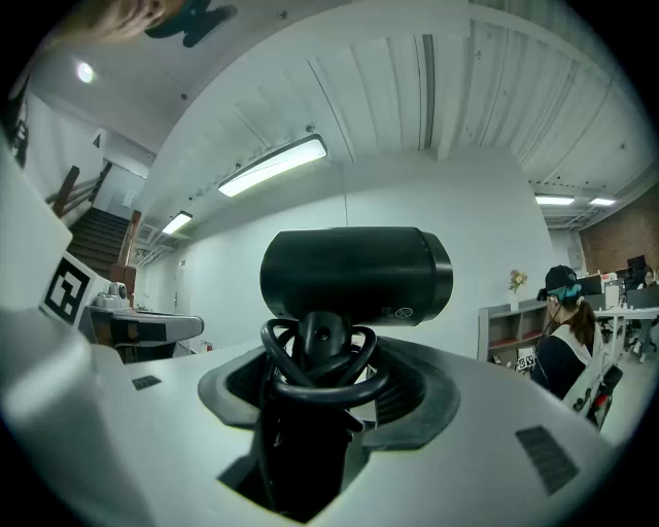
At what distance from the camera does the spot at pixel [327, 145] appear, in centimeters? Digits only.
128.4

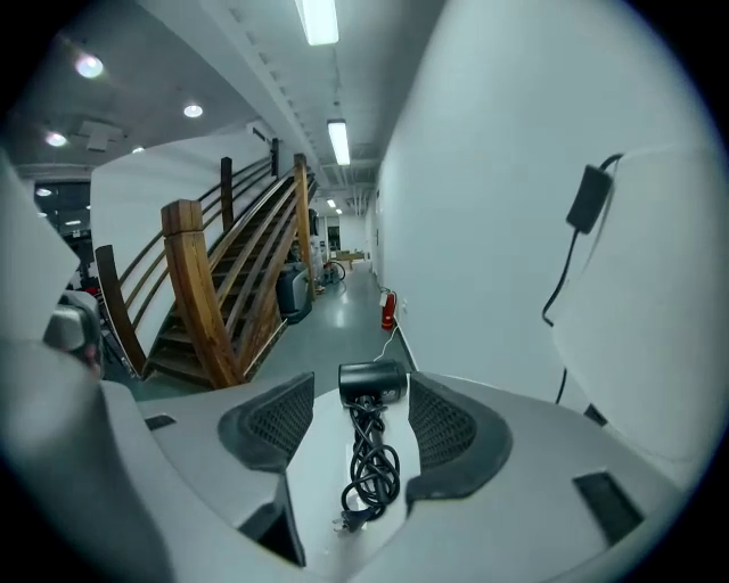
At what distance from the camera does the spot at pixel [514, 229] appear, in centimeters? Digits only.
36.2

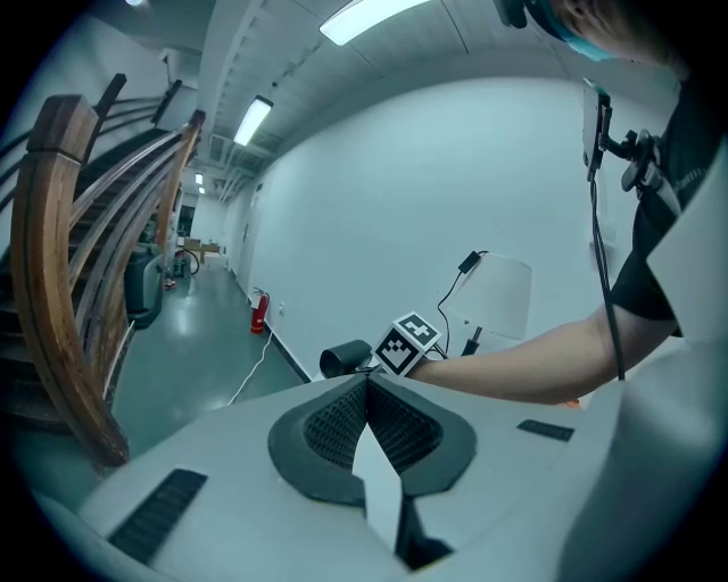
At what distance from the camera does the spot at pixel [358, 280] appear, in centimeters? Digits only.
90.0

